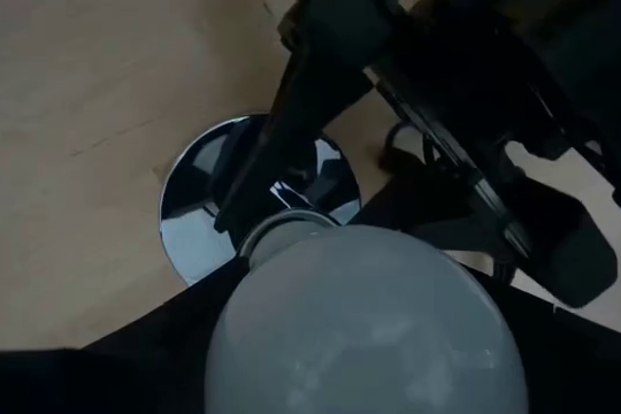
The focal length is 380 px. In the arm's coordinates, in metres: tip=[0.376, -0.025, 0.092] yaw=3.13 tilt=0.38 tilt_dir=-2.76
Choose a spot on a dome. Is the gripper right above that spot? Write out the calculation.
Dome: pixel (365, 322)
Going straight down, the gripper lands at: (266, 207)
Offset right in the picture ≈ -0.019 m, after correcting for the viewing angle (in raw pixels, the point is right of the landing spot)
Offset up in the picture ≈ 0.012 m, after correcting for the viewing angle (in raw pixels, the point is below the landing spot)
Picture right, in the arm's axes = (cos(yaw), sin(yaw)) = (cos(3.13), sin(3.13)) = (-1.000, 0.012)
Picture up, in the arm's axes = (-sin(yaw), cos(yaw)) = (-0.012, -1.000)
Move = offset right × picture right + offset up × picture up = -0.019 × (-1.000, 0.012) + 0.012 × (-0.012, -1.000) = (0.019, -0.012) m
Target = tip + move = (0.376, -0.025) + (0.019, -0.012) = (0.395, -0.037) m
Distance to move = √(0.019² + (-0.012)²) = 0.022 m
Lined up (within 0.02 m)? 0.022 ≥ 0.02, so no
